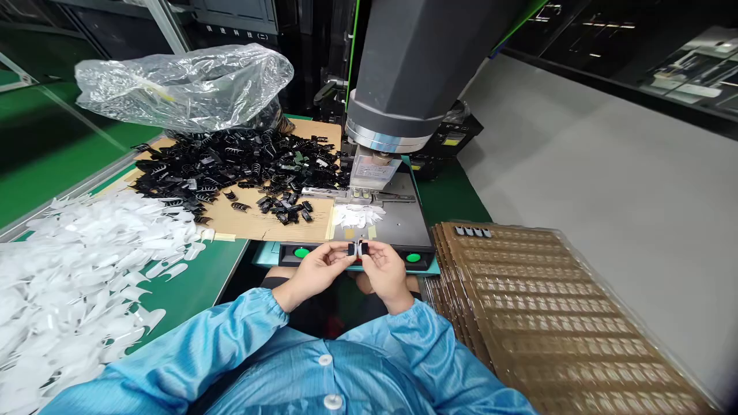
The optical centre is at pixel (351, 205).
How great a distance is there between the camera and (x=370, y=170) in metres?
0.38

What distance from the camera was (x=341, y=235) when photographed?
0.46 metres

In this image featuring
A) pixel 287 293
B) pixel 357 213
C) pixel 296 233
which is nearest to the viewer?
pixel 287 293

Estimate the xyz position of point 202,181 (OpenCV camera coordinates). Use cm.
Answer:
(-38.2, -8.3, 47.2)

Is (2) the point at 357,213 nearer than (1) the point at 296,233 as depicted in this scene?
No

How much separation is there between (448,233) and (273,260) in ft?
1.87

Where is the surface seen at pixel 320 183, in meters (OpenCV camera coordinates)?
(-0.092, -0.086, 0.533)

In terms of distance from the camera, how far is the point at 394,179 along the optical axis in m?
0.67

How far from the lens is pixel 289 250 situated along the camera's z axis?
46.1 cm

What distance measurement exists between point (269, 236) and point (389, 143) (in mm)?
369

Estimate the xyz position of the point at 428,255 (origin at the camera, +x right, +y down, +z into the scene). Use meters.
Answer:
(0.218, 0.188, 0.524)

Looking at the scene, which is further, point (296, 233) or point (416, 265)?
point (416, 265)

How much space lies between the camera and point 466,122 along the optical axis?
1.46m

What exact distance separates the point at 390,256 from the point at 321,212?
23.7 centimetres

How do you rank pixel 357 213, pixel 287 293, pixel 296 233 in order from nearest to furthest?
1. pixel 287 293
2. pixel 296 233
3. pixel 357 213

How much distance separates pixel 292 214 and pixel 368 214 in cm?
20.4

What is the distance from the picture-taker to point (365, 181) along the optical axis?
422 millimetres

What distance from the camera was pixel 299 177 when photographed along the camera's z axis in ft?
1.70

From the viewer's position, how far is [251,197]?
489 mm

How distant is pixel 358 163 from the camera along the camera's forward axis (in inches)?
14.76

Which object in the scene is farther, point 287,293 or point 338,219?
point 338,219

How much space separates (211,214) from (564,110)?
260.7cm

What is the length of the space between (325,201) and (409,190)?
29.5cm
